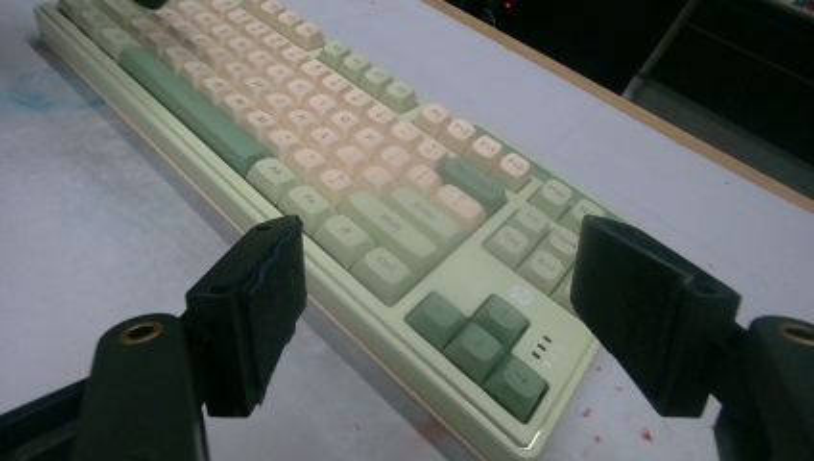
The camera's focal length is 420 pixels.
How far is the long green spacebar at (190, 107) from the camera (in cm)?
21.7
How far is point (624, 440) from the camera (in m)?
0.176
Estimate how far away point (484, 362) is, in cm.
15.2
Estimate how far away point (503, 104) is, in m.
0.365
